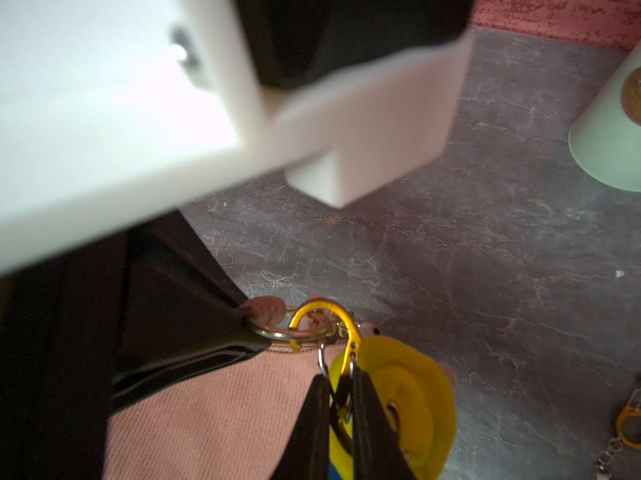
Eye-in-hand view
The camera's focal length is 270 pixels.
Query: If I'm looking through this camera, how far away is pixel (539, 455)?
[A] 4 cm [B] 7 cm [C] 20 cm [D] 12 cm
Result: C
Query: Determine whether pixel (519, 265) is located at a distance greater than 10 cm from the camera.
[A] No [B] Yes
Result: B
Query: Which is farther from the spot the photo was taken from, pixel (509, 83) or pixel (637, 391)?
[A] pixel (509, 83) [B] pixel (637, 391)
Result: A
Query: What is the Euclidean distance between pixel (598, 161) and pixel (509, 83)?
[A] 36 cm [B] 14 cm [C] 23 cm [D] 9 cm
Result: B
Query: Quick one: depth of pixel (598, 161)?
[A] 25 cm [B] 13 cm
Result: A
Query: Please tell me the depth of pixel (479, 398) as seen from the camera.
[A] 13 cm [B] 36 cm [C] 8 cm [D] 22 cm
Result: D
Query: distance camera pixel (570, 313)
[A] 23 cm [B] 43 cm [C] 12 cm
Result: A
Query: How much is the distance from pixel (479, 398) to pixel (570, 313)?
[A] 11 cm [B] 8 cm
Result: A
